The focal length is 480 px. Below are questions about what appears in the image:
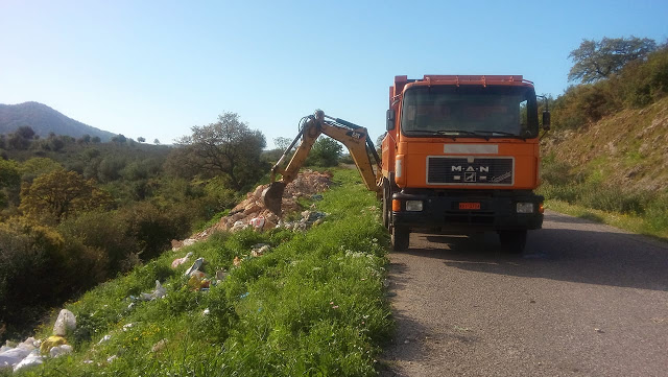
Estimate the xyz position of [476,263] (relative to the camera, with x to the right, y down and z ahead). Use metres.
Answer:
(2.35, 1.24, 7.91)

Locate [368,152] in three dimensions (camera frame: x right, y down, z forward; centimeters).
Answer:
(92, -94, 1266)

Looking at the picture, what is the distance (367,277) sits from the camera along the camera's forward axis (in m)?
5.95

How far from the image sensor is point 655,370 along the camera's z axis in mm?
3889

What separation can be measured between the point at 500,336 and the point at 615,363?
0.96 meters

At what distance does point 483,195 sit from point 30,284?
13479 millimetres

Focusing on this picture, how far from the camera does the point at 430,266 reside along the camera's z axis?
758 cm

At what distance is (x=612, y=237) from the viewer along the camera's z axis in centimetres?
1048

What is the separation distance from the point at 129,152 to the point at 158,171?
59.2 feet

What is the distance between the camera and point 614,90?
2786 centimetres

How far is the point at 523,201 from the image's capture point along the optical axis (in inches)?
304

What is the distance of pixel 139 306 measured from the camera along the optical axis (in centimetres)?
773

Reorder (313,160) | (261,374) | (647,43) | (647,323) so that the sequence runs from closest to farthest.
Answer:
1. (261,374)
2. (647,323)
3. (647,43)
4. (313,160)

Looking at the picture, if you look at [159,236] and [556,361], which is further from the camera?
[159,236]

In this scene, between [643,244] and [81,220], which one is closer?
[643,244]

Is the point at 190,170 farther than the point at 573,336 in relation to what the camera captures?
Yes

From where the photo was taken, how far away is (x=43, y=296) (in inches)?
573

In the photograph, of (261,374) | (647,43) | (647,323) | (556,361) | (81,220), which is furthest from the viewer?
(647,43)

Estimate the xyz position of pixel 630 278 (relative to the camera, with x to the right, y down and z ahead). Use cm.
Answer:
(426, 129, 689)

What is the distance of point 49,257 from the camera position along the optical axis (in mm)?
15344

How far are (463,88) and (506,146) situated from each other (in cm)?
118

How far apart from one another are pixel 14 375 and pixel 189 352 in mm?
2771

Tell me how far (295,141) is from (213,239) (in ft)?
11.1
